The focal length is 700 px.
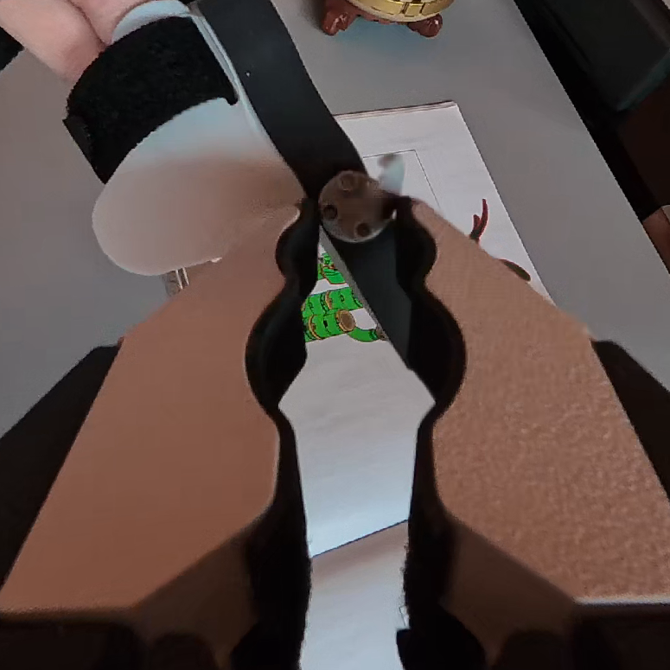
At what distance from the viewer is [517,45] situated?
0.41 m

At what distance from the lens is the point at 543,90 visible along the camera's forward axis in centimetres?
39.8

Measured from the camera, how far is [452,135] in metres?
0.36

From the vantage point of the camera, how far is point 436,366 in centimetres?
10.1

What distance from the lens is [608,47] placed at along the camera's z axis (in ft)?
1.26

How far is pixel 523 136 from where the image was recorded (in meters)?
0.38
